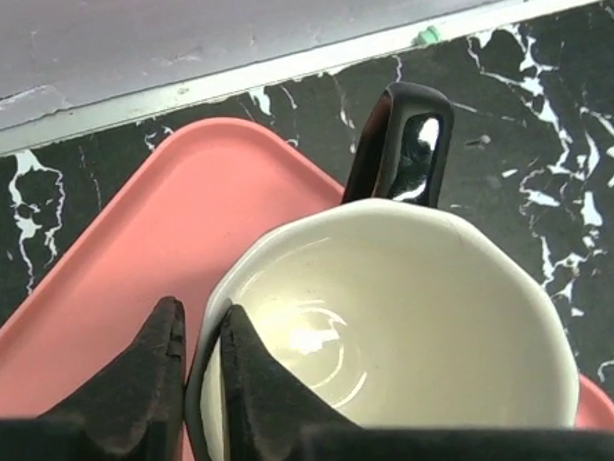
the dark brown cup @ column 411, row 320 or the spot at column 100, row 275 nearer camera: dark brown cup @ column 411, row 320
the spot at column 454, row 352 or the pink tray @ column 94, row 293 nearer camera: spot at column 454, row 352
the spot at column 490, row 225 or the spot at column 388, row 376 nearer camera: spot at column 388, row 376
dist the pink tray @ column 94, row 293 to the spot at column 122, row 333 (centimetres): 2.0
